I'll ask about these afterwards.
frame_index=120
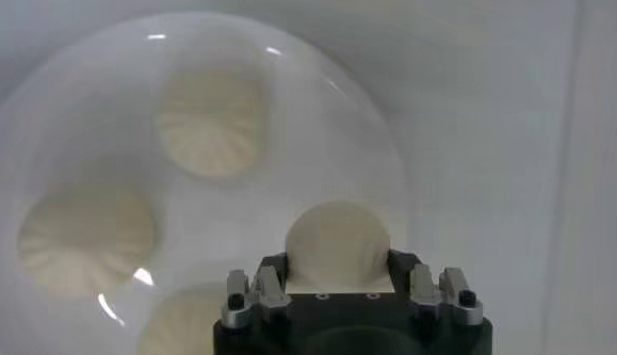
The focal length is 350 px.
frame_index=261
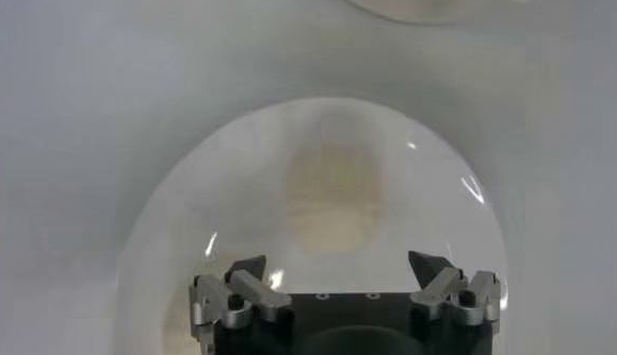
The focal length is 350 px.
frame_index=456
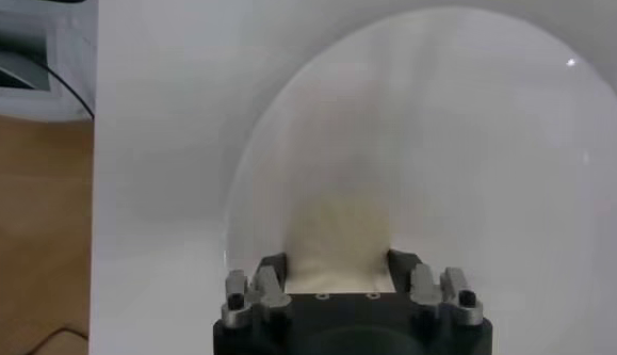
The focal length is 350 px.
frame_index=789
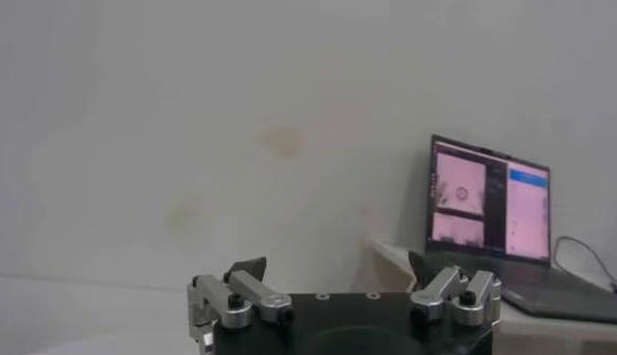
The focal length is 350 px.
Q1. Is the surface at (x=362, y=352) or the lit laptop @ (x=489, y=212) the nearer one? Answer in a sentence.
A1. The surface at (x=362, y=352) is closer to the camera.

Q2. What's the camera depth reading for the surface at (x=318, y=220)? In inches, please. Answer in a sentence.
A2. The surface at (x=318, y=220) sits about 29.3 inches away.

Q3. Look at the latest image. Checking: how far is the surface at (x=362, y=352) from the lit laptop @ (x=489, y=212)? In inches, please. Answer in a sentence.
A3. It comes to 29.7 inches.

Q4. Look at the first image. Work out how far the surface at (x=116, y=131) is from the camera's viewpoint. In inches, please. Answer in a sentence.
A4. The depth is 10.2 inches.

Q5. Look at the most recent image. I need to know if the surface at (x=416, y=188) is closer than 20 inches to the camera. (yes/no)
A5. No

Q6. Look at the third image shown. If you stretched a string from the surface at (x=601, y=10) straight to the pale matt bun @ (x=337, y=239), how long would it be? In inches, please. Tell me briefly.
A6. 10.7 inches or so.

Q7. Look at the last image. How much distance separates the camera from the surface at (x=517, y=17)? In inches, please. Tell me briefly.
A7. Estimated at 33.0 inches.

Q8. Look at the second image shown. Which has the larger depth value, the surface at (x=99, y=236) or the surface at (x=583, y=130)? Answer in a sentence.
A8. It would be the surface at (x=583, y=130).

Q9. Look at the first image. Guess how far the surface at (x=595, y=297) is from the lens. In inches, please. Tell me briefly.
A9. Estimated at 14.3 inches.

